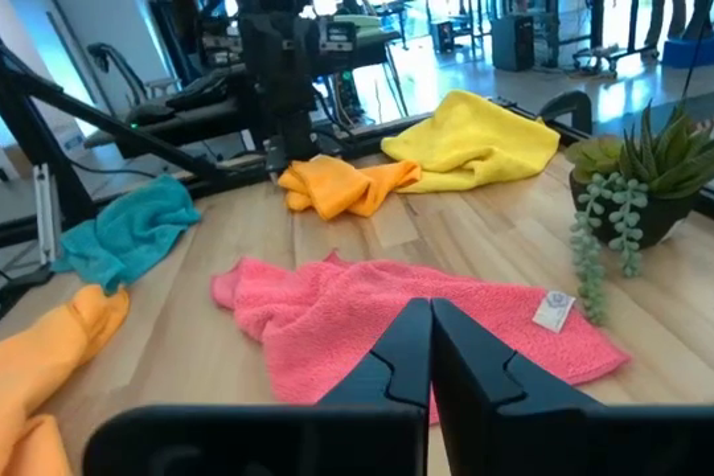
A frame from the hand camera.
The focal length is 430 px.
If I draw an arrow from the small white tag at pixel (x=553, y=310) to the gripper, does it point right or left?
left
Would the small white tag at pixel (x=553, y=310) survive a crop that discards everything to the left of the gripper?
yes
